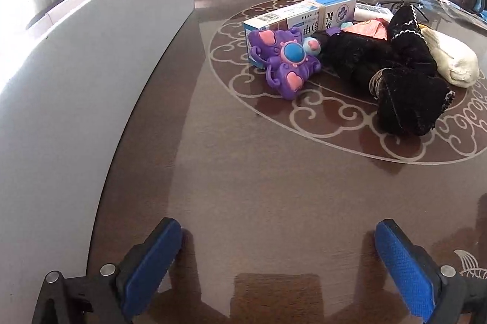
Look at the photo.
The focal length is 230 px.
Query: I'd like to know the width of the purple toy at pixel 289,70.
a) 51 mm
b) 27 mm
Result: b) 27 mm
